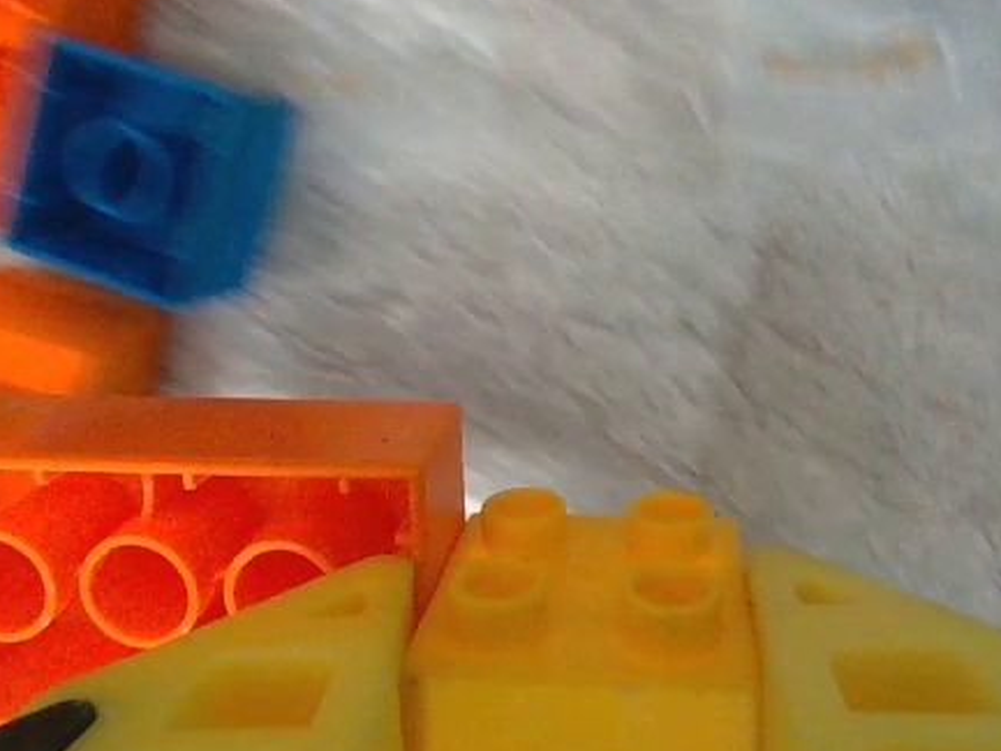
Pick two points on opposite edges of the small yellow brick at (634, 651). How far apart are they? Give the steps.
True size ≈ 2.8 cm
Opposite edges: (410, 651), (759, 651)
Apparent size = 759 - 410 = 349 px
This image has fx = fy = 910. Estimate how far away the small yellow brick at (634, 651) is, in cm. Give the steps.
Depth = focal length × true size / apparent size = 910 × 2.8 / 349 = 7.3 cm
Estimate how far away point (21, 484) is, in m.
0.096
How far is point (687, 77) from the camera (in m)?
0.133
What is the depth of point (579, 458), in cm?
14.1
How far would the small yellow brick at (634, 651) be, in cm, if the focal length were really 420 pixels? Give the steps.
Depth = focal length × true size / apparent size = 420 × 2.8 / 349 = 3.4 cm
